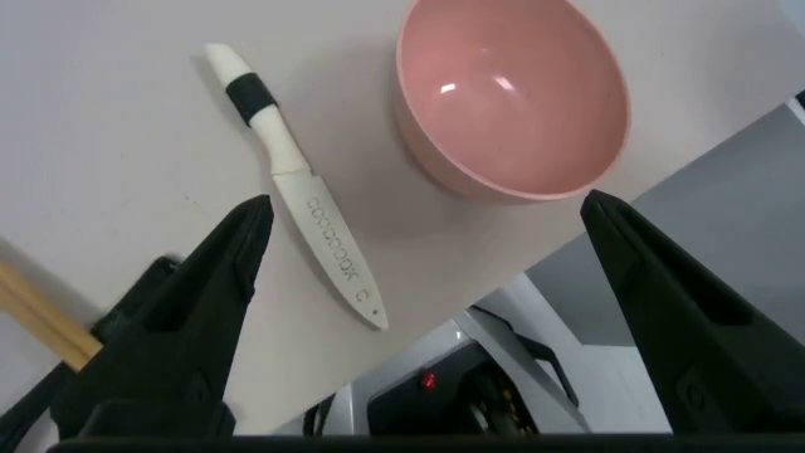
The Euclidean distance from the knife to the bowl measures 17 cm.
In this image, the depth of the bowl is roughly 31 cm.
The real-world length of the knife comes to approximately 21 cm.
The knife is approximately 3 cm in width.
